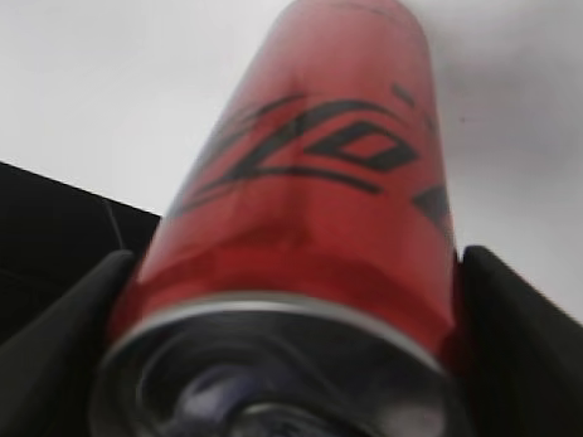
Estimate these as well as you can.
### What's the depth of the point at (464, 244) in this frame? No need to be exact.
10 in.

### Where in the image do you see a can, and how far from the camera (in inches)?
(316, 184), 4 in

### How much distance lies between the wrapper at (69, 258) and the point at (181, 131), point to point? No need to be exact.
Wrapper not found.

